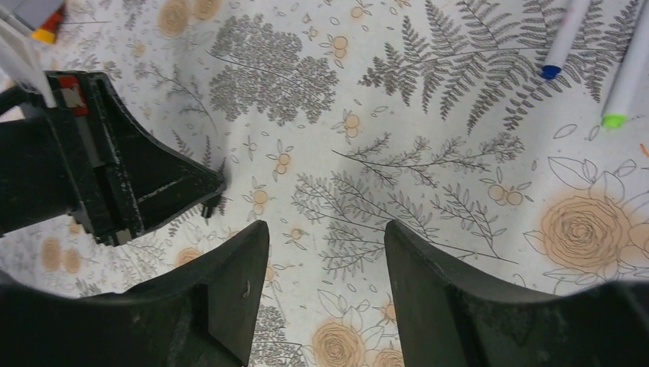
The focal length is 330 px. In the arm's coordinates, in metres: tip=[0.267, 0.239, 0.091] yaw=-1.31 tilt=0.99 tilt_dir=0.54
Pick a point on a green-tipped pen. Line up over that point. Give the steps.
Green-tipped pen: pixel (630, 69)
Where the gripper would land: (377, 220)
Offset right in the image ≈ 0.138 m
Offset up in the image ≈ 0.079 m
Image right, in the arm's axes = (cos(yaw), sin(yaw)) = (cos(-1.31), sin(-1.31)) = (0.258, -0.966)
Image up, in the arm's axes = (-sin(yaw), cos(yaw)) = (0.966, 0.258)
Move = offset right * image right + offset up * image up = 0.138 * (0.258, -0.966) + 0.079 * (0.966, 0.258) = (0.112, -0.113) m
Target = tip + move = (0.267, 0.239) + (0.112, -0.113) = (0.379, 0.126) m
Length of the move = sqrt(0.112^2 + (-0.113)^2) = 0.159 m
Already lined up (within 0.02 m)? 0.159 >= 0.02, so no
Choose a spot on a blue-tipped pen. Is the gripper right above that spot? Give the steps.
Blue-tipped pen: pixel (565, 39)
Where the gripper would land: (377, 220)
Offset right in the image ≈ 0.112 m
Offset up in the image ≈ 0.101 m
Image right, in the arm's axes = (cos(yaw), sin(yaw)) = (cos(-1.31), sin(-1.31)) = (0.258, -0.966)
Image up, in the arm's axes = (-sin(yaw), cos(yaw)) = (0.966, 0.258)
Move = offset right * image right + offset up * image up = 0.112 * (0.258, -0.966) + 0.101 * (0.966, 0.258) = (0.126, -0.082) m
Target = tip + move = (0.267, 0.239) + (0.126, -0.082) = (0.393, 0.157) m
Length of the move = sqrt(0.126^2 + (-0.082)^2) = 0.150 m
Lined up (within 0.02 m)? 0.150 >= 0.02, so no
